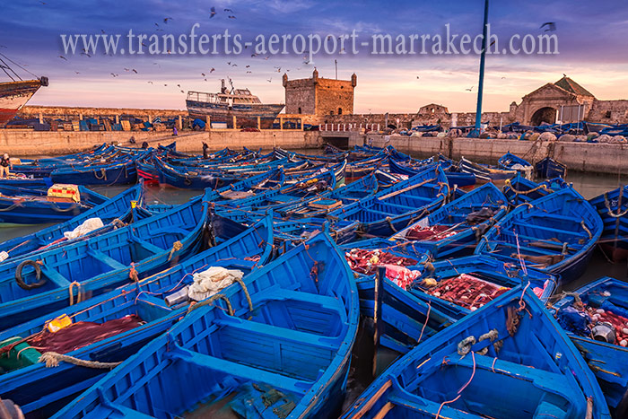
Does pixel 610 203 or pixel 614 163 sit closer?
pixel 610 203

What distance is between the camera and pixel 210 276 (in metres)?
5.79

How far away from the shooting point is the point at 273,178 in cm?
1855

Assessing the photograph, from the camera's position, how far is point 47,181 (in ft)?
52.9

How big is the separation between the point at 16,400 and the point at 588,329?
272 inches

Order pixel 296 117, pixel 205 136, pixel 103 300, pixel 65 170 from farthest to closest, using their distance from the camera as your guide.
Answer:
pixel 296 117 → pixel 205 136 → pixel 65 170 → pixel 103 300

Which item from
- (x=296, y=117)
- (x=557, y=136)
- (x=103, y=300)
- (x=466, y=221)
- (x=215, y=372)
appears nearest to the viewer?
(x=215, y=372)

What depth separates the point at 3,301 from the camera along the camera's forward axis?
6.23 m

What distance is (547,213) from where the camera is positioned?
35.3 ft

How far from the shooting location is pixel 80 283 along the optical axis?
6.15 meters

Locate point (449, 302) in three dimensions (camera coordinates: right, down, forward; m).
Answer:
(1.96, 1.36, 5.52)

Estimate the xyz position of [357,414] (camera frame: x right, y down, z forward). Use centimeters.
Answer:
(39, 183, 341)

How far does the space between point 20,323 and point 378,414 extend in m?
5.44

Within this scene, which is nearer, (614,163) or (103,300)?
(103,300)

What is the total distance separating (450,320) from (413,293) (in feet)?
2.64

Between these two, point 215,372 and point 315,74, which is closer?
point 215,372

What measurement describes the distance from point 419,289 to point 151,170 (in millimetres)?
18757

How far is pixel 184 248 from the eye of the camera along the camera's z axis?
800 cm

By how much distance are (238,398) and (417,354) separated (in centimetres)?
211

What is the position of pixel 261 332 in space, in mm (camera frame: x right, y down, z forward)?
(-643, 1506, 4660)

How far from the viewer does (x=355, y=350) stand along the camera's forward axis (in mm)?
6473

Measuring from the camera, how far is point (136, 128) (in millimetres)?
40031

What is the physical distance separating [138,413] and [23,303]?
3455 mm
